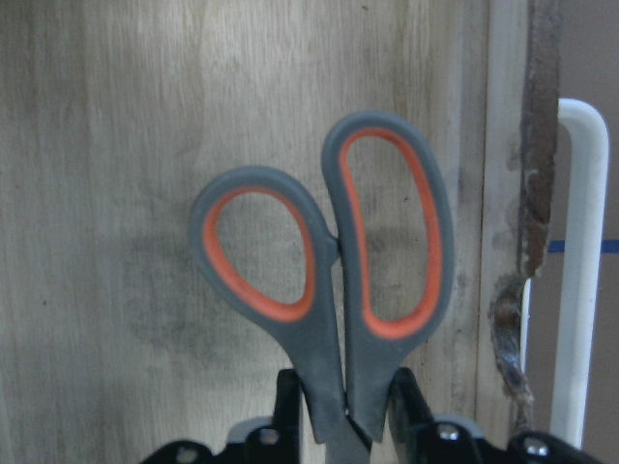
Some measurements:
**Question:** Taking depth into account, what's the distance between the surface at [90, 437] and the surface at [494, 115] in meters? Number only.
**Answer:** 0.235

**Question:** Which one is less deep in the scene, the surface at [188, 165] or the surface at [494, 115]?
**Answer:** surface at [494, 115]

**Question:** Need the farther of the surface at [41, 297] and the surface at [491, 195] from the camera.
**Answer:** surface at [41, 297]

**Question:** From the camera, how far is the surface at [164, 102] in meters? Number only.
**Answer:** 0.198

